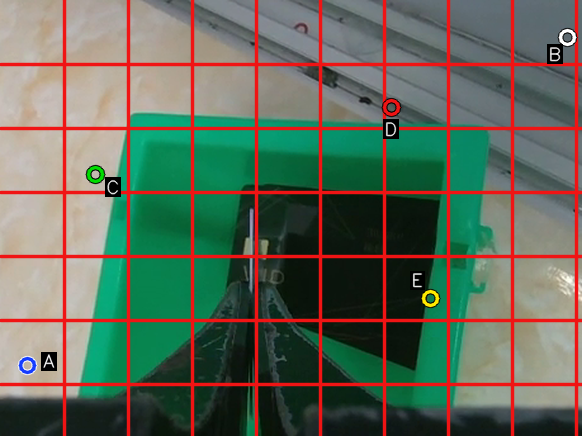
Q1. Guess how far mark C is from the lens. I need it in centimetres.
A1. 29.5 centimetres

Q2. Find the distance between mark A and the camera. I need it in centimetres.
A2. 29.3 centimetres

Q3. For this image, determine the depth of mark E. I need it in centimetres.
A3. 14.5 centimetres

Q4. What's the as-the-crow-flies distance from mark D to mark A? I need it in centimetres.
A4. 23.7 centimetres

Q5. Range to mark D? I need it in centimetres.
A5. 26.8 centimetres

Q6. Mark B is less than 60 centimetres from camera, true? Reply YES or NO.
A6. YES

